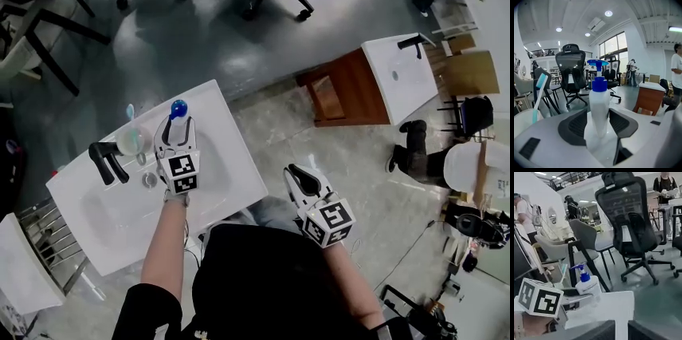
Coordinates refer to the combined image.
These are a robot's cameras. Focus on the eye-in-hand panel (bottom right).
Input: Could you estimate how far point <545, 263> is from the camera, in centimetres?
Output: 153.2
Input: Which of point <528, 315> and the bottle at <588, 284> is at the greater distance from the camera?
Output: bottle at <588, 284>
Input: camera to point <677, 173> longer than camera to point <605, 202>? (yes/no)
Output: Yes
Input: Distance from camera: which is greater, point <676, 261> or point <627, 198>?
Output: point <676, 261>
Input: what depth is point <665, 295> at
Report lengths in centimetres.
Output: 92.4
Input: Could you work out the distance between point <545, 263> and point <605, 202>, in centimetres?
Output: 105.4
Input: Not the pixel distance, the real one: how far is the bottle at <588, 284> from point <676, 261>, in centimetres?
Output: 146.4
